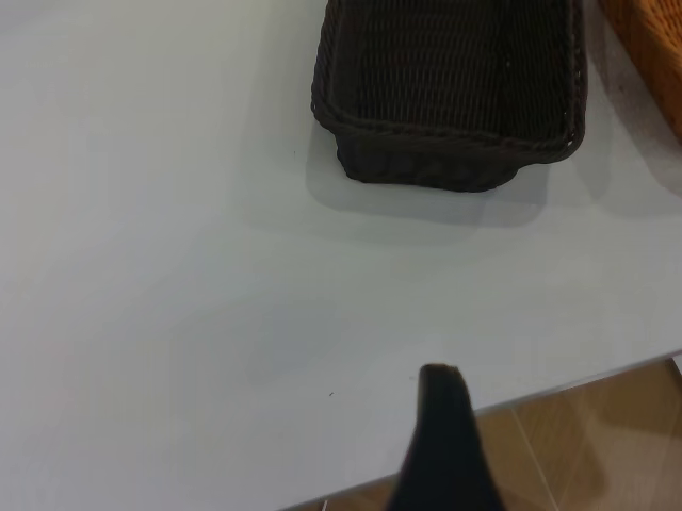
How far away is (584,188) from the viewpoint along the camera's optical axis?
1.844 ft

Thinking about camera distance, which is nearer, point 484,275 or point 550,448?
point 484,275

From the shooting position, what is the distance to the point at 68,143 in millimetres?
583

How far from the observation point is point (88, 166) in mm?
572

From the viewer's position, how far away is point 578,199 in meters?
0.557

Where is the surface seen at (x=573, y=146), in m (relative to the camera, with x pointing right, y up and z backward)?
(0.159, 0.083, -0.464)

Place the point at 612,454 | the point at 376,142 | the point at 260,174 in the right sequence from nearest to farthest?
the point at 376,142 < the point at 260,174 < the point at 612,454

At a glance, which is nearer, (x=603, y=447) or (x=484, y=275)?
(x=484, y=275)

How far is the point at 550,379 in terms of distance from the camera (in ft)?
1.591

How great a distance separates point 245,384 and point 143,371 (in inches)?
3.03

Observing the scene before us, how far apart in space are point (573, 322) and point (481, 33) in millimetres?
290

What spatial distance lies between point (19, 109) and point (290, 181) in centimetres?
26.1

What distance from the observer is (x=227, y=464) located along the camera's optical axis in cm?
45.6

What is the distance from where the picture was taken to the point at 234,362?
0.490 m

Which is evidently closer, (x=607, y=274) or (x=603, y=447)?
(x=607, y=274)

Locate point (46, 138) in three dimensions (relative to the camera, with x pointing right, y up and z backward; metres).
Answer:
(-0.268, 0.111, -0.585)

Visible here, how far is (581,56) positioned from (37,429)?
482 mm

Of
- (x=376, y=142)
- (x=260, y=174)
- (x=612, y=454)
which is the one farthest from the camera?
(x=612, y=454)

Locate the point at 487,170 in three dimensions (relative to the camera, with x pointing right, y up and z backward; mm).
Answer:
(108, 72, -505)

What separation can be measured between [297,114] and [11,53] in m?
0.287

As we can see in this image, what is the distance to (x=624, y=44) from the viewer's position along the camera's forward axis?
63.1cm

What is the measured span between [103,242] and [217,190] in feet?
0.334

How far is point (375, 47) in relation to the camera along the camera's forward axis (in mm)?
612
